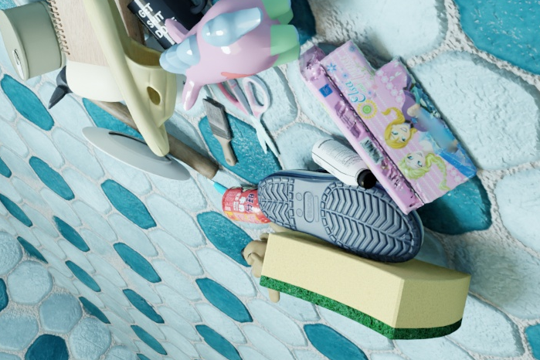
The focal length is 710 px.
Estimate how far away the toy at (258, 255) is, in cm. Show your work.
Edge pixels: (279, 226), (272, 302)
Physical size across the view ≈ 13.2 cm
Size in the image = √((279 - 272)² + (302 - 226)²) = 76 px
Depth = focal length · physical size / size in the image = 710 · 13.2 / 76 = 123.3 cm
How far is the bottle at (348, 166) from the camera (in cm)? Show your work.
Edge pixels: (315, 143), (375, 184)
Physical size across the view ≈ 9.6 cm
Size in the image = √((375 - 315)² + (184 - 143)²) = 73 px
Depth = focal length · physical size / size in the image = 710 · 9.6 / 73 = 93.4 cm
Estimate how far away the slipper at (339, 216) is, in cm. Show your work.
Edge pixels: (257, 188), (423, 236)
Physical size across the view ≈ 24.2 cm
Size in the image = √((423 - 257)² + (236 - 188)²) = 173 px
Depth = focal length · physical size / size in the image = 710 · 24.2 / 173 = 99.3 cm
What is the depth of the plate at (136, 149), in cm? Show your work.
Edge pixels: (82, 130), (190, 176)
Physical size across the view ≈ 20.9 cm
Size in the image = √((190 - 82)² + (176 - 130)²) = 117 px
Depth = focal length · physical size / size in the image = 710 · 20.9 / 117 = 126.8 cm
